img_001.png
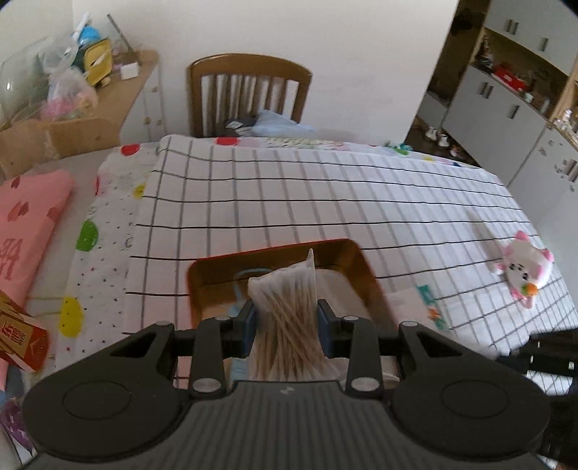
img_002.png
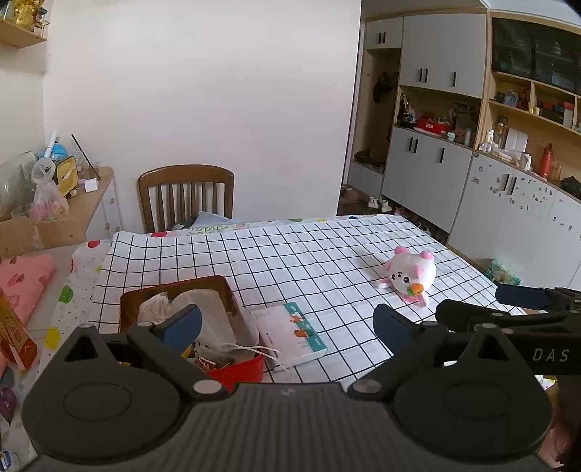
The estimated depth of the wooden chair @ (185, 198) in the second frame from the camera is 125.4 centimeters.
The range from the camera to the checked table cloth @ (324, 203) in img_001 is 41.2 centimeters.
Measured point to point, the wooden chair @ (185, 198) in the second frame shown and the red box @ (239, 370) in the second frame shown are 111.5 centimeters apart.
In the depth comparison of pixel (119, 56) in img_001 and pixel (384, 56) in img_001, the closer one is pixel (119, 56) in img_001.
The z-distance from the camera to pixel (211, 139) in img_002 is 120.8 centimeters.
